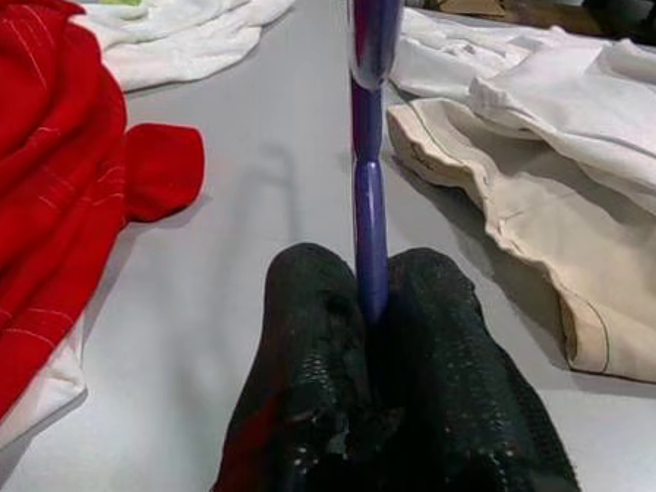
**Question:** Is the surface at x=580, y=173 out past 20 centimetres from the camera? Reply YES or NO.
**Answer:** YES

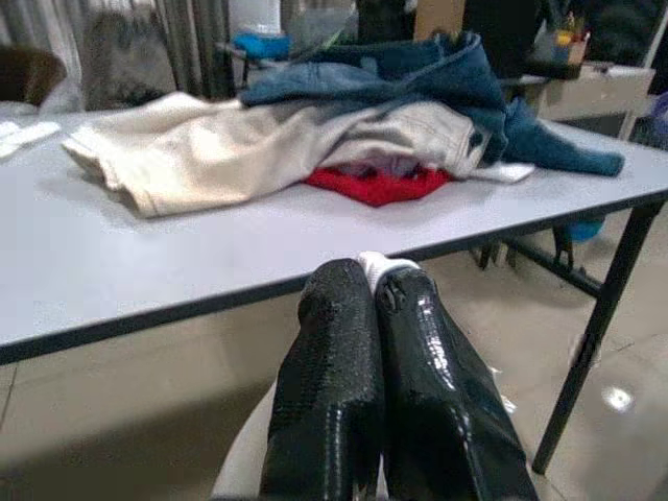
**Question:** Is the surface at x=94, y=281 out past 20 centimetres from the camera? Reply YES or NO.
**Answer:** YES

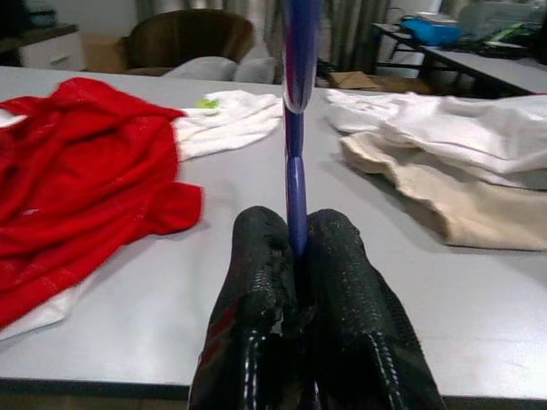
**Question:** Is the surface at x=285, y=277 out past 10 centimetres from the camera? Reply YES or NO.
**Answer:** NO

